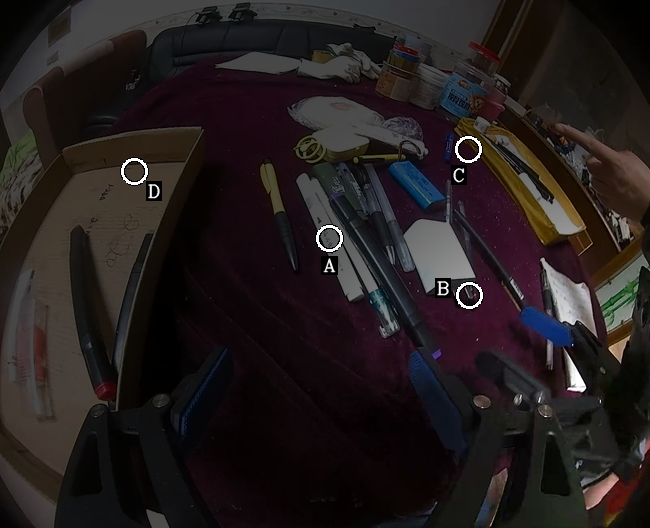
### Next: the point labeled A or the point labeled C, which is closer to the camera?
The point labeled A

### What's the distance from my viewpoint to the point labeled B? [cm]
Approx. 18.6cm

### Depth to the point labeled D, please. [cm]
Approx. 18.0cm

